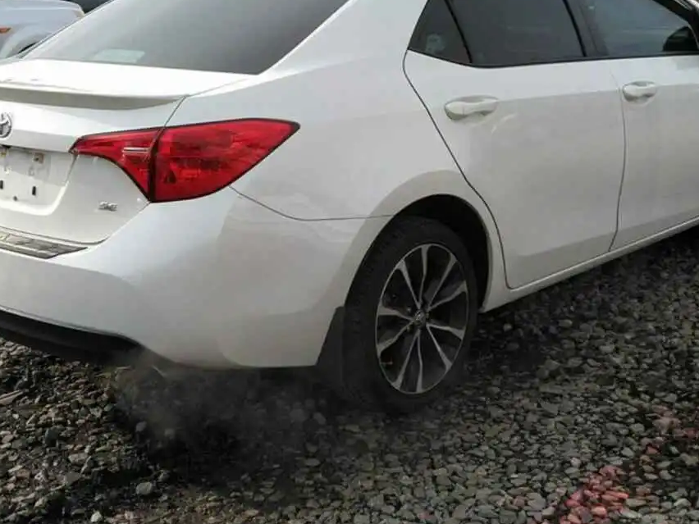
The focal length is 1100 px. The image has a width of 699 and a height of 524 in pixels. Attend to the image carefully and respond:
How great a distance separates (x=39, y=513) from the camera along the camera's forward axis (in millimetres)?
3383

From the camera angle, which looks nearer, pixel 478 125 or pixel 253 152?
pixel 253 152

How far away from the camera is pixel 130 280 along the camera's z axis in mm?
3292

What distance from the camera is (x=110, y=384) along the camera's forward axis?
428cm

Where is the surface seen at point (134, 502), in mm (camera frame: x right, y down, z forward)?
(-685, 766, 3463)

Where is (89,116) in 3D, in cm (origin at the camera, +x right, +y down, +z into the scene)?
(-83, -46, 344)

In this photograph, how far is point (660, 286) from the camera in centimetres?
534

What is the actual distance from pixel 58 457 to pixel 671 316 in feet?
9.04

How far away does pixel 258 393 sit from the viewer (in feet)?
13.6

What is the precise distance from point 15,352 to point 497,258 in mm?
2059

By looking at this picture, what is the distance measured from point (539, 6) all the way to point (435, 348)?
153cm

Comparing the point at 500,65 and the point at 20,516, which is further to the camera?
the point at 500,65

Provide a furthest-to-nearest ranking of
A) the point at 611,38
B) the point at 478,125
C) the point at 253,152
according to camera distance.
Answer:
1. the point at 611,38
2. the point at 478,125
3. the point at 253,152

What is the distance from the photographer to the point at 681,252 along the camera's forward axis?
5.85 m

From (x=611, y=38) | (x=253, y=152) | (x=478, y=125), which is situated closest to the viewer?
(x=253, y=152)

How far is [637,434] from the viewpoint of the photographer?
3872 mm

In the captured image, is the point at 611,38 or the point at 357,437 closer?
the point at 357,437

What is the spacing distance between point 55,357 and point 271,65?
4.43 feet

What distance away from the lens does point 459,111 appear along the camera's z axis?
3933 mm

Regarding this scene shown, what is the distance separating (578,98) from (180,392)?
77.4 inches

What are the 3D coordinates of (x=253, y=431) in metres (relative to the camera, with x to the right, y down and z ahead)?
(-0.34, 0.60, 3.89)

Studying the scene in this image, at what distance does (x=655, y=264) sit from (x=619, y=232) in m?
0.96

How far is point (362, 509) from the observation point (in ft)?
11.2
